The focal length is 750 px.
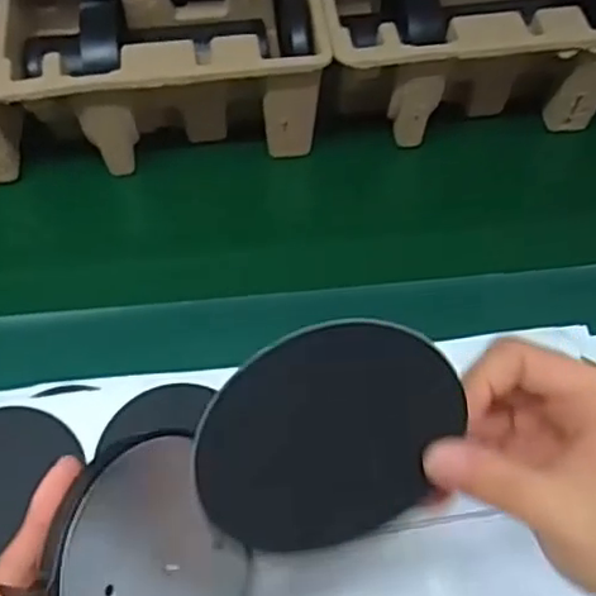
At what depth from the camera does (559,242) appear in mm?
654

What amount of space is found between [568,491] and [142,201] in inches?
16.93

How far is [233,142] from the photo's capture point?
60.6 centimetres

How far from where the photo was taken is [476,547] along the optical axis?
0.408 m

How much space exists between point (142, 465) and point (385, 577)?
184 millimetres

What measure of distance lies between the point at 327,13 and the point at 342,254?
190mm

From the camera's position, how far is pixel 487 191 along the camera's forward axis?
61.0cm

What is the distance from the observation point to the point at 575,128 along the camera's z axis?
1.970 ft

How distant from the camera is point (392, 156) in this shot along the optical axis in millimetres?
602

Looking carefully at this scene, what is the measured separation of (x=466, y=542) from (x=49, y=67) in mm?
390

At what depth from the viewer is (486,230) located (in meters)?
0.615

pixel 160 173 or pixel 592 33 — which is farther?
pixel 160 173

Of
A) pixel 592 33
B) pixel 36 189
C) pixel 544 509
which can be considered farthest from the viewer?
pixel 36 189

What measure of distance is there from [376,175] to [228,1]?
0.176 meters

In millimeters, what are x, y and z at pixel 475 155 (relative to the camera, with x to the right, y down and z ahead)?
(143, -116, 605)

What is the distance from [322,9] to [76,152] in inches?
8.71

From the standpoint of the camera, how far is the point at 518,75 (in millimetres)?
582

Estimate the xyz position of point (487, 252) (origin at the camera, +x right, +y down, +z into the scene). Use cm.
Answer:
(15.7, -3.8, 62.1)

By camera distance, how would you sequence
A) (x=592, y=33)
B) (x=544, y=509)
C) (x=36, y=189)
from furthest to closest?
(x=36, y=189) > (x=592, y=33) > (x=544, y=509)

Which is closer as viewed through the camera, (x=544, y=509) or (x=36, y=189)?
(x=544, y=509)

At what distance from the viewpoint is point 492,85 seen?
592 mm

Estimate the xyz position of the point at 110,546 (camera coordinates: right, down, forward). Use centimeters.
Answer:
(-6.7, 8.8, 26.9)

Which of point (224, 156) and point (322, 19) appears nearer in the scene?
point (322, 19)
